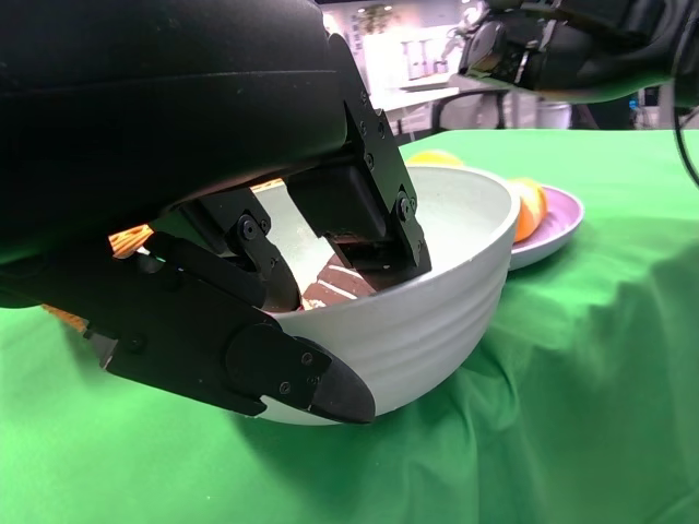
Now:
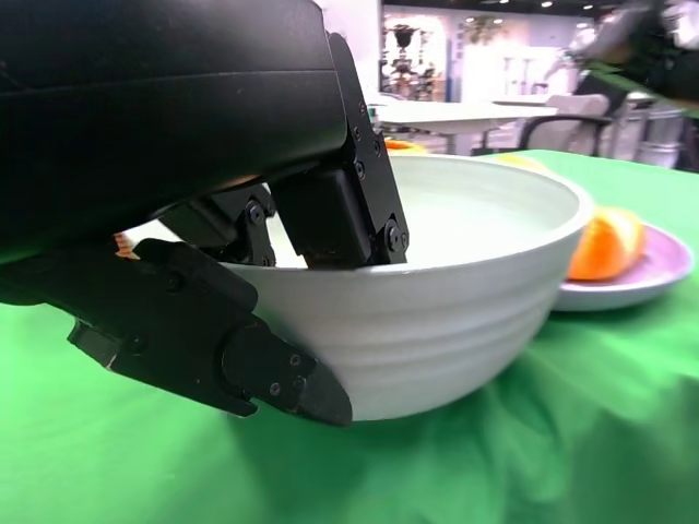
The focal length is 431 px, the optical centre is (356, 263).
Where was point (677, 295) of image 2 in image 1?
[577, 240]
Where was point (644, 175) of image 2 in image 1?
[543, 137]
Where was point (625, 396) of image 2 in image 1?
[551, 332]
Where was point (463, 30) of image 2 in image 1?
[357, 21]
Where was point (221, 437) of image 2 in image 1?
[236, 449]
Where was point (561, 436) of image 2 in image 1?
[509, 375]
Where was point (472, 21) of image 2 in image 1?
[363, 11]
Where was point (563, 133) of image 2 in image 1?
[469, 108]
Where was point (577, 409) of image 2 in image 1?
[517, 352]
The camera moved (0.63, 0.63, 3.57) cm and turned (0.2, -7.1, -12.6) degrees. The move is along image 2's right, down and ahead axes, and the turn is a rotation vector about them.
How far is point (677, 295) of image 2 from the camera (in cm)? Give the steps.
Match in image 1: (577, 240)
Lens distortion: small
Without the rotation = (577, 240) rotated by (-0.2, 7.1, 12.6) degrees = (649, 298)
Parallax in x = 649 - 677 = -28 px
Pixels from centre = 649 - 356 = 293 px
Depth = (focal length × move right - pixels from centre × move ahead) / parallax = (431 × 0.63 - 293 × 3.57) / (-28) = (271.53 - 1046.01) / (-28) = -774.48 / (-28) = 27.7 cm
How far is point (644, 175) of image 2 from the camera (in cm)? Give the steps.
Match in image 1: (543, 137)
Lens distortion: small
Without the rotation = (543, 137) rotated by (-0.2, 7.1, 12.6) degrees = (635, 183)
Parallax in x = 635 - 644 = -9 px, too small to triangulate
Depth by eye ≈ 61.3 cm
